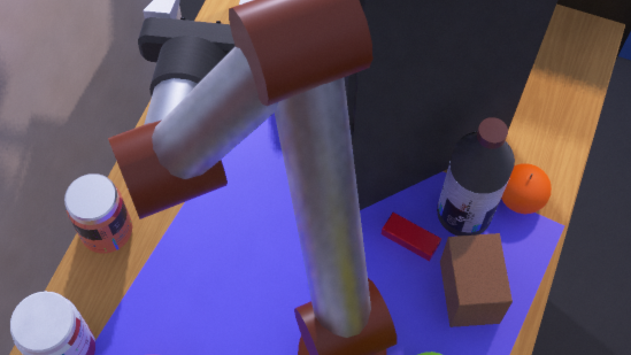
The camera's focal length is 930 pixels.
what depth is the box near [475, 280] at
Tell me briefly.
=> 39.8 inches.
How far is the spot at [518, 188] from me, looking through this camera? Answer in a sentence.
=> The camera is 42.9 inches from the spot at [518, 188].
The jar near [98, 213] — depth? Tell me briefly.
=> Roughly 40.3 inches from the viewpoint.
I want to know how far the block near [410, 236] is from the camera. Tell me briefly.
=> Somewhere near 43.2 inches.
How much distance separates the camera from the spot at [430, 238]? Tell me briefly.
=> Looks like 43.1 inches.
Please determine how far apart the box near [475, 280] and the block near [410, 236] are. Answer in a sentence.
=> It's about 4.5 inches.
